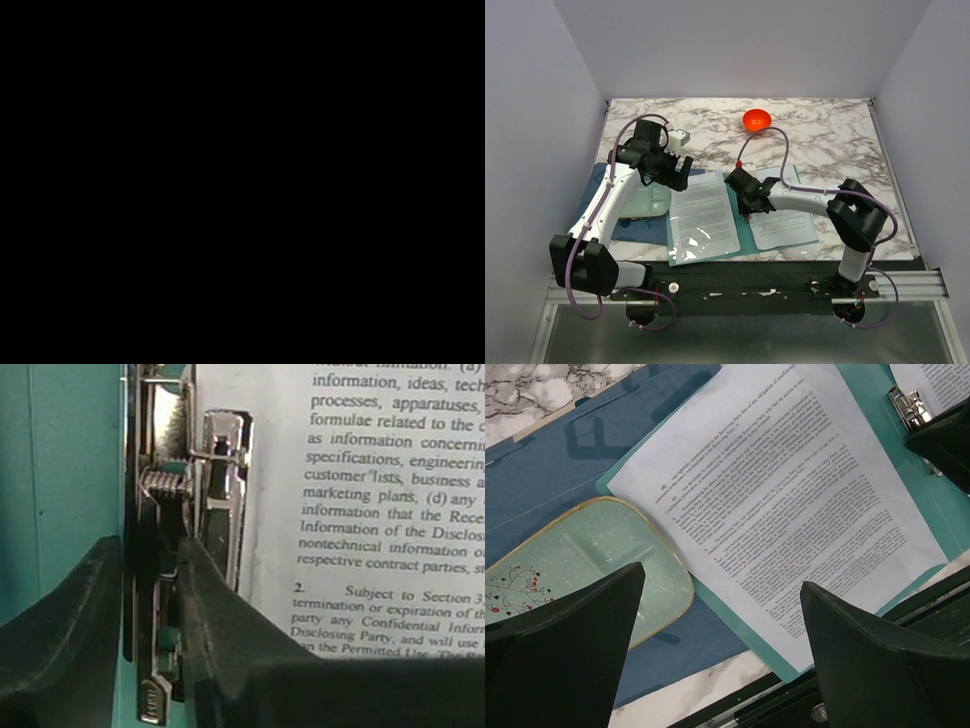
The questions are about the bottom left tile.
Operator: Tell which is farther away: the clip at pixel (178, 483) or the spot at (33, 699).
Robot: The clip at pixel (178, 483).
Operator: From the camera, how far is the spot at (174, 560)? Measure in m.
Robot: 0.152 meters.
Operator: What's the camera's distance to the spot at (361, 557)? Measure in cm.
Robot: 15.3 centimeters.
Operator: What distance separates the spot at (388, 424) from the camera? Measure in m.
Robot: 0.138 meters.
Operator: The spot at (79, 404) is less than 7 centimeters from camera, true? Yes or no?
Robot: No.
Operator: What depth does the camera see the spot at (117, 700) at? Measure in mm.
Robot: 174 millimeters.
